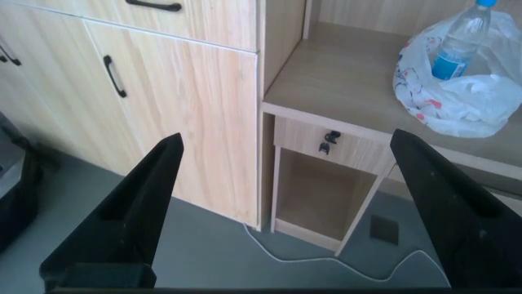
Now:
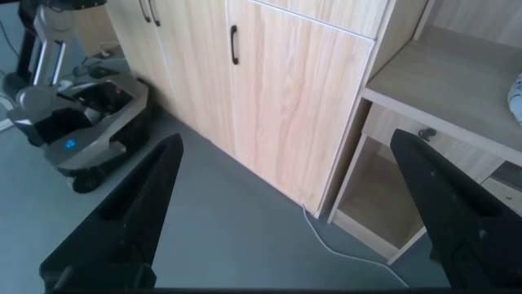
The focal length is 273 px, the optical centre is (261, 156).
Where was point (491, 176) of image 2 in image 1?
[396, 164]
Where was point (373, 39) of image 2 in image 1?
[255, 52]
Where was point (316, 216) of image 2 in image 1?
[258, 229]
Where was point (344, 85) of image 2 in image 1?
[242, 102]
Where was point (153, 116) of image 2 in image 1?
[57, 166]
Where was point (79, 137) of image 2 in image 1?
out of view
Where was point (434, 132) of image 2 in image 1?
[338, 134]
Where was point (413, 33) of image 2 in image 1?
[301, 32]
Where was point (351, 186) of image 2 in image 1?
[283, 193]
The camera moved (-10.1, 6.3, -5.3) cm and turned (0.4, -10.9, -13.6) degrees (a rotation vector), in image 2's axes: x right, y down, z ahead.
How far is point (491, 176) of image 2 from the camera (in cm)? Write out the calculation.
In image 1: (396, 164)
Lens distortion: small
With the camera's turn undone = (396, 164) rotated by (-0.4, 10.9, 13.6) degrees = (461, 209)
Parallax in y = 209 - 176 = 33 px
Pixels from centre = 209 - 156 = 53 px
Depth = (focal length * move down - pixels from centre * move ahead) / parallax = (273 * 6.3 - 53 * (-5.3)) / 33 = (1719.9 - (-280.9)) / 33 = 2000.8 / 33 = 60.6 cm
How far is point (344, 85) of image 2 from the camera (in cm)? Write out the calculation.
In image 1: (242, 102)
Lens distortion: small
With the camera's turn undone = (242, 102) rotated by (-0.4, 10.9, 13.6) degrees = (307, 107)
Parallax in x = 307 - 344 = -37 px
Pixels from centre = 307 - 261 = 46 px
Depth = (focal length * move right - pixels from centre * move ahead) / parallax = (273 * (-10.1) - 46 * (-5.3)) / (-37) = (-2757.3 - (-243.8)) / (-37) = -2513.5 / (-37) = 67.9 cm
